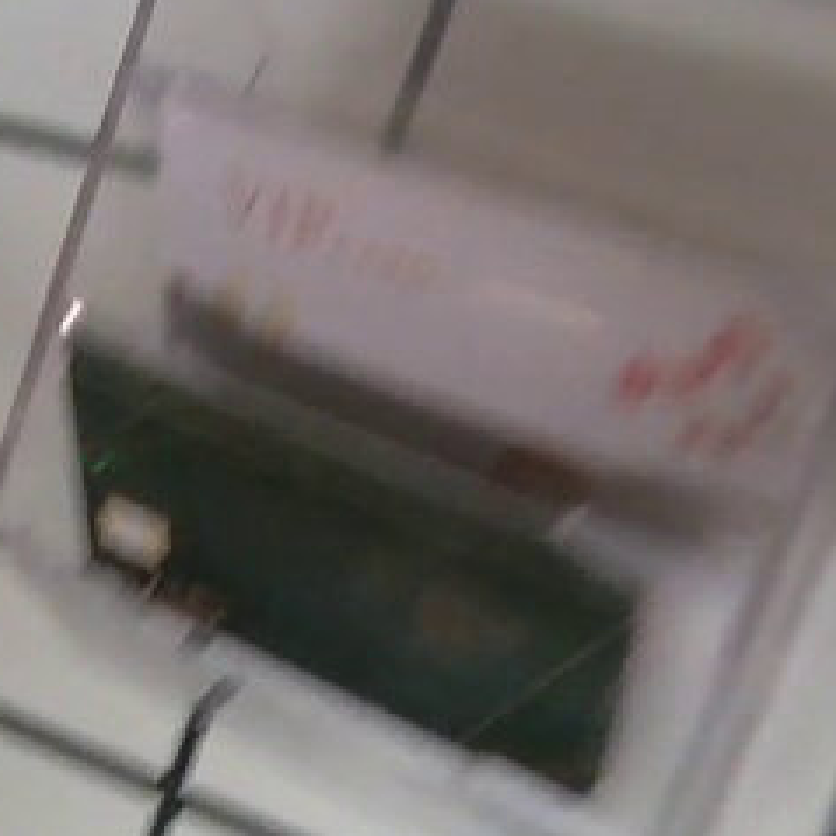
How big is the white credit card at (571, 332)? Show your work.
Actual span ≈ 9.2 cm
Edges: (163, 205), (824, 412)
Span in pixels = sqrt((824 - 163)^2 + (412 - 205)^2) = 693 px
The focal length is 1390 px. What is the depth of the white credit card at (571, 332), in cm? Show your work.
Distance = focal length * actual span / span in pixels = 1390 * 9.2 / 693 = 18.5 cm
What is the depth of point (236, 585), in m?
0.186
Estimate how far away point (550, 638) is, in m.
0.176
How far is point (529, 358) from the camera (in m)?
0.173
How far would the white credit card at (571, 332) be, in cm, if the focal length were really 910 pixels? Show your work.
Distance = focal length * actual span / span in pixels = 910 * 9.2 / 693 = 12.1 cm
